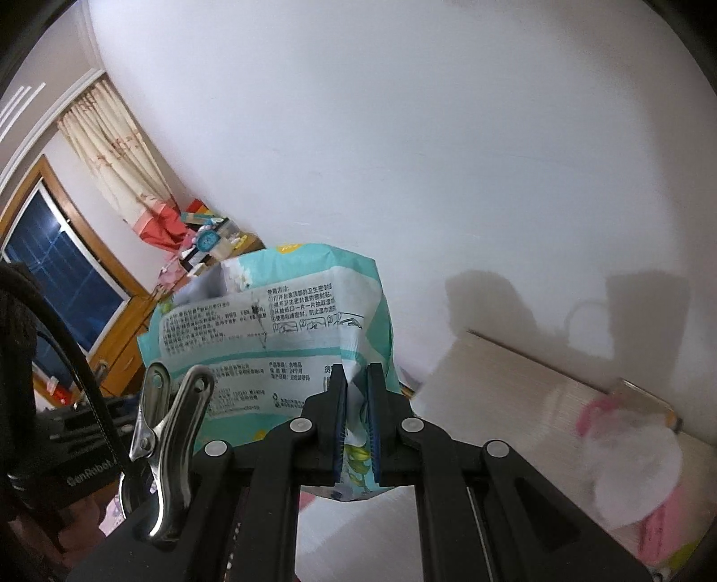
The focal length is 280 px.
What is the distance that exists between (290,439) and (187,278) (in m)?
1.31

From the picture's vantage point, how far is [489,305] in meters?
0.28

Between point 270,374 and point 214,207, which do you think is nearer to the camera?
point 270,374

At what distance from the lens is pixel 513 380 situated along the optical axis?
262mm

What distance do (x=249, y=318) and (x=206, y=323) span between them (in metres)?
0.03

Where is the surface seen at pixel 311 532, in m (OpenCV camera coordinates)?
(-0.057, 0.270, 0.236)

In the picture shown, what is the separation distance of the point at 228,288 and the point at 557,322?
0.27 meters

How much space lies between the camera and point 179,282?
1.17 m

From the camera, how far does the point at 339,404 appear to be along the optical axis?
92mm

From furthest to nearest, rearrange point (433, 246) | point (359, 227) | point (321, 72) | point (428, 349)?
1. point (428, 349)
2. point (359, 227)
3. point (433, 246)
4. point (321, 72)

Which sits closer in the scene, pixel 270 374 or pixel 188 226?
pixel 270 374

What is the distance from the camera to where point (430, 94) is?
148 millimetres

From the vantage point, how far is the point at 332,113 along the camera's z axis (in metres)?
0.23

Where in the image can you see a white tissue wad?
(628, 451)

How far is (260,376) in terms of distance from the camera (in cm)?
13.7

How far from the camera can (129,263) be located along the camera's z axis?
4.730 ft

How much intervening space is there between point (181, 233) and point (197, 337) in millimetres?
1541

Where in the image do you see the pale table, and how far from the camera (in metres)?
(493,393), 0.265 metres

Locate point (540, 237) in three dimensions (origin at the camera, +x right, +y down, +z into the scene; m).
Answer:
(0.134, -0.047, 0.171)

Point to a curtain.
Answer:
(112, 161)
